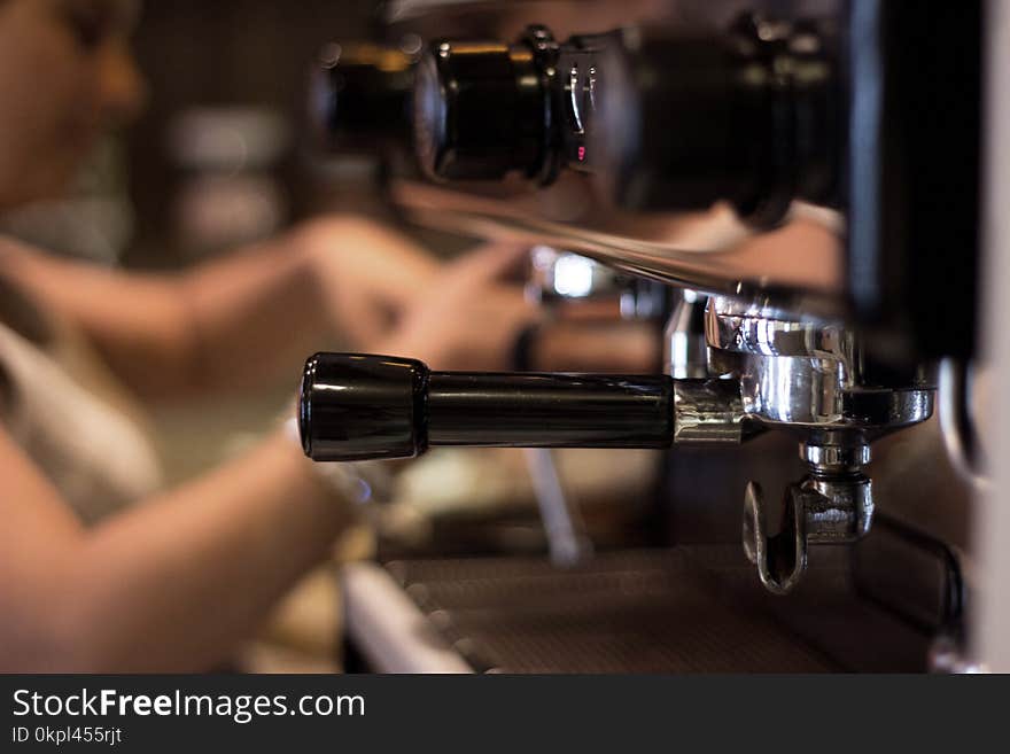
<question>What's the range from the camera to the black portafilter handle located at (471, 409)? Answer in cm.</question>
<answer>roughly 55.9 centimeters</answer>
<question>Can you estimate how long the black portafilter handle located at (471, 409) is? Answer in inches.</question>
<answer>roughly 4.8 inches</answer>
